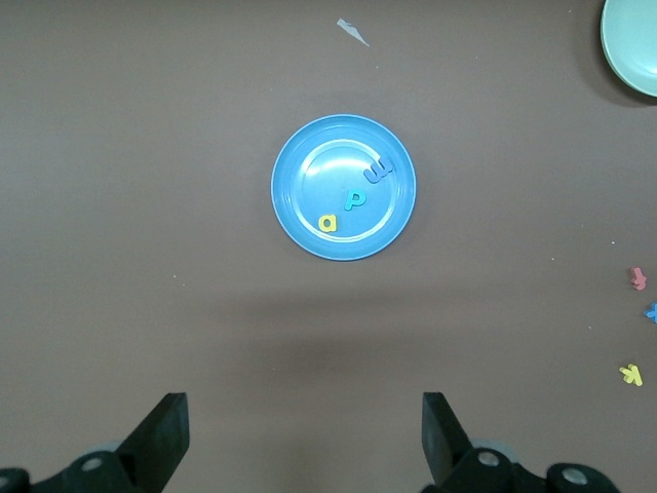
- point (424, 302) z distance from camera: 58.3 cm
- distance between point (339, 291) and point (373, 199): 14.1 cm
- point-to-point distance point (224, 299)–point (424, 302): 29.4 cm
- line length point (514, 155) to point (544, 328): 25.7 cm
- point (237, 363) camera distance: 59.8 cm
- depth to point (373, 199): 56.1 cm
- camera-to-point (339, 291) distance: 58.3 cm
